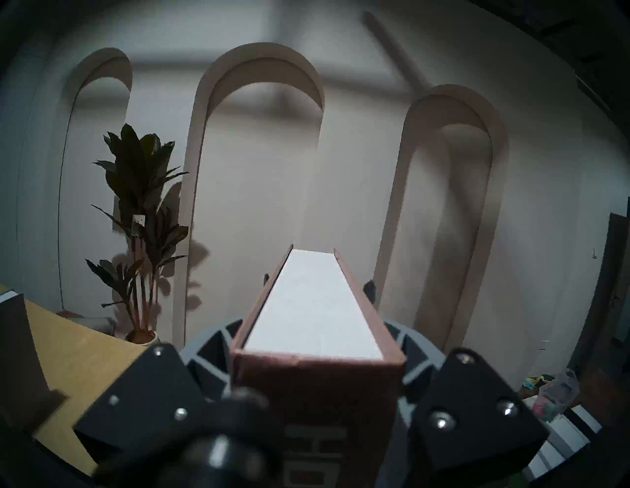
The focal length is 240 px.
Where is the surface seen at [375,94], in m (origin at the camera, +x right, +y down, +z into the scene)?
(0.384, -0.910, 1.352)

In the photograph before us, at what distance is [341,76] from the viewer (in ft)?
4.378

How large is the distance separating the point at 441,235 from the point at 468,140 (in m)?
0.720

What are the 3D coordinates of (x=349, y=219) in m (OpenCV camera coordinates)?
(0.232, -0.157, 1.471)

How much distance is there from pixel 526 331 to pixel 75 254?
12.167 ft

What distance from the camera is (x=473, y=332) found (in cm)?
160.7

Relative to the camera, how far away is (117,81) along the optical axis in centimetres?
145.5

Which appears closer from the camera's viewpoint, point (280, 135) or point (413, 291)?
point (280, 135)

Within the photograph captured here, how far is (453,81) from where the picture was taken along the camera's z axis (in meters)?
1.336

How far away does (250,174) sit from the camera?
5.273ft

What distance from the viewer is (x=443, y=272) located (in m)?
1.732

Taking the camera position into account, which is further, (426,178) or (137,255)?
(426,178)

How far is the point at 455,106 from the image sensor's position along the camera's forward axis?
5.047ft

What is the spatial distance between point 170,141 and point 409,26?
5.564ft

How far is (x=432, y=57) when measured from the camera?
1.310m

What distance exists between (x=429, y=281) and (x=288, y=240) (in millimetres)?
1092

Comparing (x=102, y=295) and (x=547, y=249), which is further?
(x=102, y=295)

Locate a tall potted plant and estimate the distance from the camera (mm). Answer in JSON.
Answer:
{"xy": [139, 191], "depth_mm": 1242}

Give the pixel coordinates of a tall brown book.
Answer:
(317,306)
